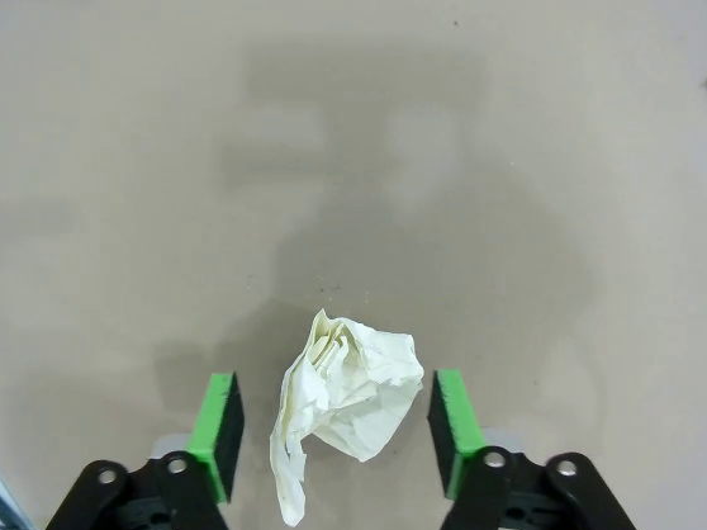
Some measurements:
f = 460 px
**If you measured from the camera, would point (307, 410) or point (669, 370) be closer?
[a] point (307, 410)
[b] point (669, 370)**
a

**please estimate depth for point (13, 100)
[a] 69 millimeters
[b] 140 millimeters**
b

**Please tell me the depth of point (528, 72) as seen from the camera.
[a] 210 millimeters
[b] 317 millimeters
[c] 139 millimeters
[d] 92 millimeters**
c

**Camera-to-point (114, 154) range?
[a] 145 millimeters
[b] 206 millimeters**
a

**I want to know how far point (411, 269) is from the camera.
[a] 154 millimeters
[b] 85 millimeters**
a

